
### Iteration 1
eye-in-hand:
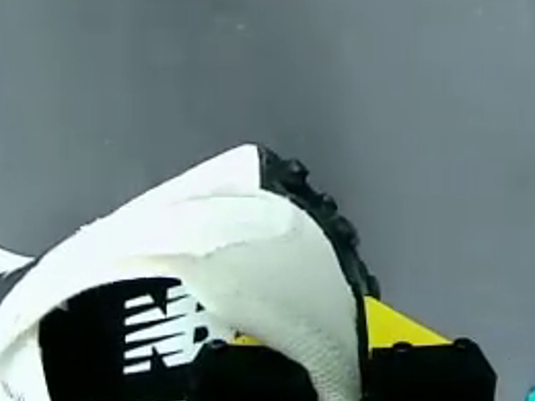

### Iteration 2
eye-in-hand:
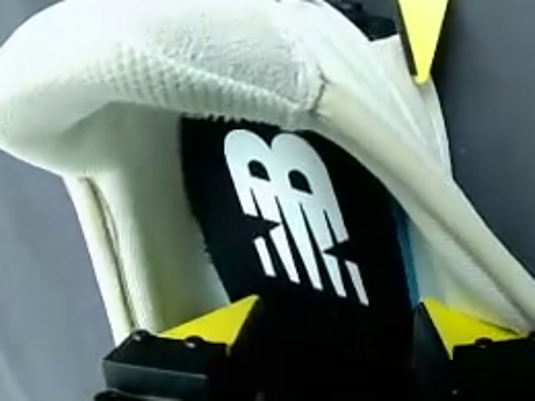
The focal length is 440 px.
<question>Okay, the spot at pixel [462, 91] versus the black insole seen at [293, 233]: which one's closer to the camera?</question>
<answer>the black insole seen at [293, 233]</answer>
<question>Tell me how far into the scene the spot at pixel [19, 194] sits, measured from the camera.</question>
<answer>8.8 inches</answer>
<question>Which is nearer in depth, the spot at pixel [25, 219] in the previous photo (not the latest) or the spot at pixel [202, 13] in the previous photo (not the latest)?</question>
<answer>the spot at pixel [202, 13] in the previous photo (not the latest)</answer>
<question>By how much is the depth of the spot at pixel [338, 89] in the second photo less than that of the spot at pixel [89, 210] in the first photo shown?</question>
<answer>9.2 inches</answer>
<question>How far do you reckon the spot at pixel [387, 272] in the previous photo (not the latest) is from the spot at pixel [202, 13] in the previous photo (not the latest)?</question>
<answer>8.5 inches</answer>
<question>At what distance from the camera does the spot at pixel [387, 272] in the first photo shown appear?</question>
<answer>11.5 inches</answer>
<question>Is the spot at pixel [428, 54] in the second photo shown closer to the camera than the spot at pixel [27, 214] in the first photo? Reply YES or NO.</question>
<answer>YES</answer>
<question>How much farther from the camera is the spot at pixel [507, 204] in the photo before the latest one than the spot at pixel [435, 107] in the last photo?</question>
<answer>5.8 inches</answer>
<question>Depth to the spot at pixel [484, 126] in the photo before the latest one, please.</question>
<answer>10.4 inches</answer>
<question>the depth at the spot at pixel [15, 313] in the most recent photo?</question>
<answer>10.0 inches</answer>
